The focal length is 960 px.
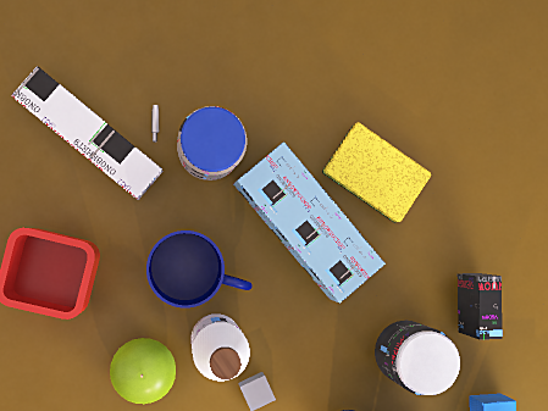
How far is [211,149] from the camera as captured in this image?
1.030 meters

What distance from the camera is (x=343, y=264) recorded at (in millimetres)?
1088

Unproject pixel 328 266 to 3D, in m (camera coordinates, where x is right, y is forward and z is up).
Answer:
(0.063, 1.086, -0.070)

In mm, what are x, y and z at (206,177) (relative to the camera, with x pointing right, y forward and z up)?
(-76, 1093, 32)

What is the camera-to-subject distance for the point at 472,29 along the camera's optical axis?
46.80 inches

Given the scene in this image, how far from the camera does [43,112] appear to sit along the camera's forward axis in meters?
1.095

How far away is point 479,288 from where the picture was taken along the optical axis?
1092mm

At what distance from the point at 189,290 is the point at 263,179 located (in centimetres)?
16.8

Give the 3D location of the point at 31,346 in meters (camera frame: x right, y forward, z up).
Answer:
(-0.284, 1.123, -0.166)

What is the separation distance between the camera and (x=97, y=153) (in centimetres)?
110.0

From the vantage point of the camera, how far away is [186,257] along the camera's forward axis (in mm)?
1140

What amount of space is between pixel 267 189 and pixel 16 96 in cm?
30.2

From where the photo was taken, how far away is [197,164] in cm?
102.8

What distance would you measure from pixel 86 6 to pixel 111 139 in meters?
0.168

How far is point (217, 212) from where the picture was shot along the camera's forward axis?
45.26 inches
